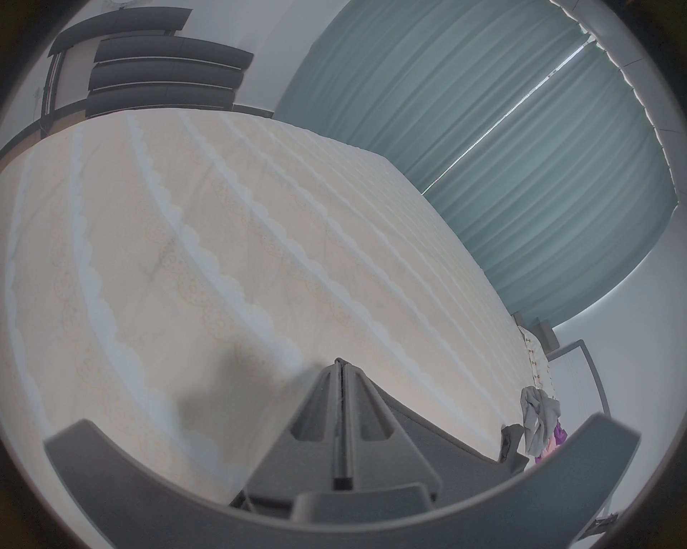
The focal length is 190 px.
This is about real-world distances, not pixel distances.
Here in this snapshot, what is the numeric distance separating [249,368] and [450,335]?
0.29 m

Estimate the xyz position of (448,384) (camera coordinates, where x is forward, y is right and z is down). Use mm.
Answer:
(200, 137, 144)

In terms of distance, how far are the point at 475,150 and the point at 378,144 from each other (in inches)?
29.15

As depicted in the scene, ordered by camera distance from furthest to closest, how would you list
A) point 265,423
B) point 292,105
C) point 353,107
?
point 292,105, point 353,107, point 265,423

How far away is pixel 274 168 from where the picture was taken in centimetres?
22.8

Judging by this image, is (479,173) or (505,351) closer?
(505,351)

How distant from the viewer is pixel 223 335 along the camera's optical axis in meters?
0.10

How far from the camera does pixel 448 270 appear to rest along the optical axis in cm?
45.6

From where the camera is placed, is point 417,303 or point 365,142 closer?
point 417,303

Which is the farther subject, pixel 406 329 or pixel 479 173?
pixel 479 173

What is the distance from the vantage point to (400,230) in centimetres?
37.4

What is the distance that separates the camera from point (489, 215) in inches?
43.50

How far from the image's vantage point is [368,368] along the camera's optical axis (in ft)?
0.48

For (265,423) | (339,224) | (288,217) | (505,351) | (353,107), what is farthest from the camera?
(353,107)

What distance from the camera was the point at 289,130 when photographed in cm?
35.5

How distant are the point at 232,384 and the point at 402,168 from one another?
1572 mm

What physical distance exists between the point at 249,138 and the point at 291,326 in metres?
0.30

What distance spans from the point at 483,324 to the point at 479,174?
118.8cm

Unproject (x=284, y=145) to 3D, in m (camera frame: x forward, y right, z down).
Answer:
(0.289, -0.108, -0.236)

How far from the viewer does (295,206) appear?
0.21m

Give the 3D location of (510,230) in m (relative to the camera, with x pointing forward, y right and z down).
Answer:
(1.062, 1.235, -0.326)

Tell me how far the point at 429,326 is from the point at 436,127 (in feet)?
4.90

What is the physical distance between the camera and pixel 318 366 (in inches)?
4.88
